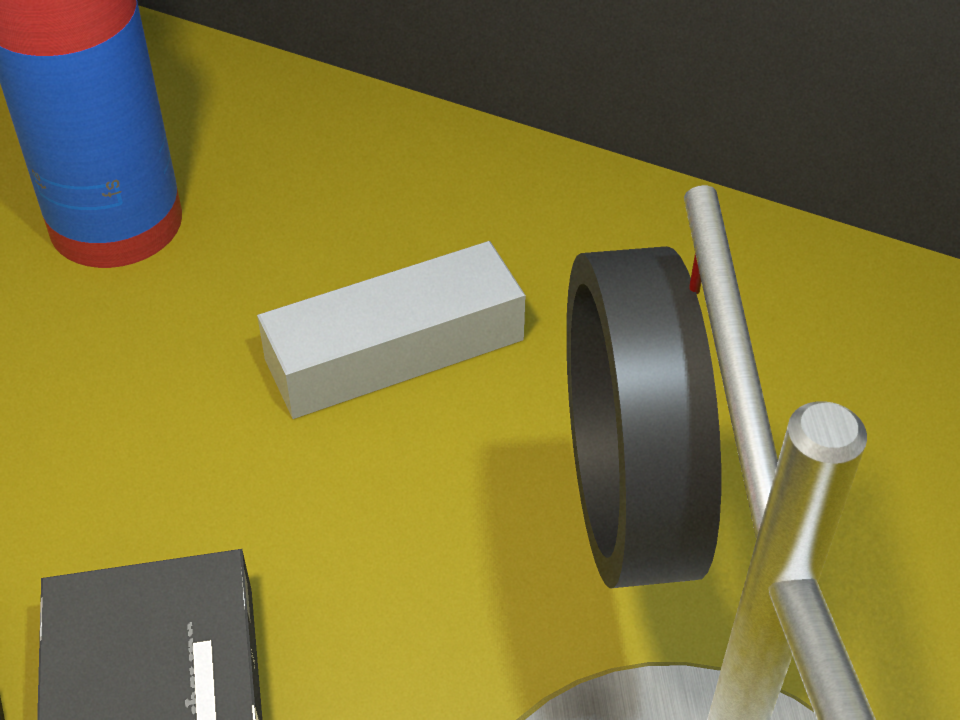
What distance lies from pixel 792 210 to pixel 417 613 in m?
0.26

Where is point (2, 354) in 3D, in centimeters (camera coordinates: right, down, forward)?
(-19.4, -0.2, 57.5)

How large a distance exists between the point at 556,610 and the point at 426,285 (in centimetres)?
14.2

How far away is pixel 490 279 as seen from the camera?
564 millimetres

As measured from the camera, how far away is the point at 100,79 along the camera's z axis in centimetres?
53.7

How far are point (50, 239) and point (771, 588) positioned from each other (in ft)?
1.39

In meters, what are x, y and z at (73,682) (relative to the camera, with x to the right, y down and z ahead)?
(-0.129, 0.102, 0.449)

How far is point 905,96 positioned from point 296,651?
32.2 cm

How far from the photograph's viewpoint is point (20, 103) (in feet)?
1.79

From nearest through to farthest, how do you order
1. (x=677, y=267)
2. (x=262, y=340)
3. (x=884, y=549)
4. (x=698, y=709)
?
(x=677, y=267) < (x=698, y=709) < (x=884, y=549) < (x=262, y=340)

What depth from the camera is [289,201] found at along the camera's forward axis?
24.97 inches

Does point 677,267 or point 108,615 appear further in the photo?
point 108,615

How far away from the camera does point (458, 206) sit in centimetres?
63.2

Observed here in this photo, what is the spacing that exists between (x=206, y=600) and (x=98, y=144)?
0.20 m

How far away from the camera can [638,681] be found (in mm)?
465

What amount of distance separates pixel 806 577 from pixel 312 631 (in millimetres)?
248

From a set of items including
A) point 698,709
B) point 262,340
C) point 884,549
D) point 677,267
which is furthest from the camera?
point 262,340

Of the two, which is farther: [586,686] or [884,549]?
[884,549]

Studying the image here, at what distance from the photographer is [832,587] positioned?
50.5 centimetres

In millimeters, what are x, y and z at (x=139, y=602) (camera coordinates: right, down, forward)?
(-113, 80, 468)

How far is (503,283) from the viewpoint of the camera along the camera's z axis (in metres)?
0.56

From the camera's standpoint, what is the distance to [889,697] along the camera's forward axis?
477mm

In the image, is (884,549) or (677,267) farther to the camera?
(884,549)
